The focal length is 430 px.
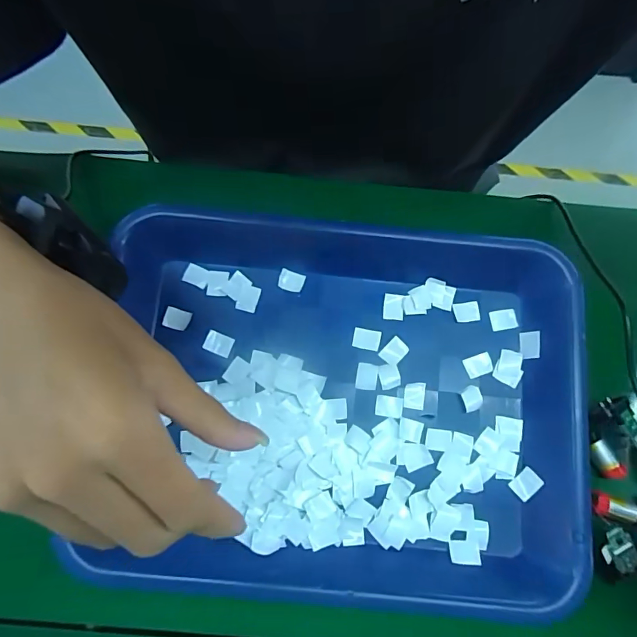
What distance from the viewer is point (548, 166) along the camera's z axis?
4.135ft

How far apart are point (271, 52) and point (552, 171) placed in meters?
1.18

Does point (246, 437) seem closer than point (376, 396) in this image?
Yes

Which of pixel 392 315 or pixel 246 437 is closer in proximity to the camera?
pixel 246 437

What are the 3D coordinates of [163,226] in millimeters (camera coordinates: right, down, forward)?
(-112, -65, 315)

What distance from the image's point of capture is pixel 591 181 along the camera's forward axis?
4.087 ft

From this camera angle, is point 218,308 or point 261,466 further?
point 218,308

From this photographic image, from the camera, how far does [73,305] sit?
0.16 metres

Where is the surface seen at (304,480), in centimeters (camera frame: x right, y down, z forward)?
(-0.9, 11.4, 29.0)

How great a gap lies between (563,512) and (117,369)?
285 millimetres

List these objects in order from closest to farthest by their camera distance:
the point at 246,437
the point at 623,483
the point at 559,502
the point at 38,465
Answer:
1. the point at 38,465
2. the point at 246,437
3. the point at 559,502
4. the point at 623,483

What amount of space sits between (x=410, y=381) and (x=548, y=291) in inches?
4.78

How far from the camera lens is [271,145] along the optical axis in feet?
1.22

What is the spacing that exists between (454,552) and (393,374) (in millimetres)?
128

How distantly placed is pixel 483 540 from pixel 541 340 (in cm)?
14.8

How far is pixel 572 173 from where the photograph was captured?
49.32 inches

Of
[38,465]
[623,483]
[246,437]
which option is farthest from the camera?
[623,483]

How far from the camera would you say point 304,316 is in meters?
0.33

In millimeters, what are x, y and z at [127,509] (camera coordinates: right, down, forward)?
(-69, 70, 152)

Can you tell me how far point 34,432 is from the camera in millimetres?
140

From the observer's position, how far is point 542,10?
0.22m

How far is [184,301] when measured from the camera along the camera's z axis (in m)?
0.33

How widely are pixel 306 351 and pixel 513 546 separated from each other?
19.8 centimetres
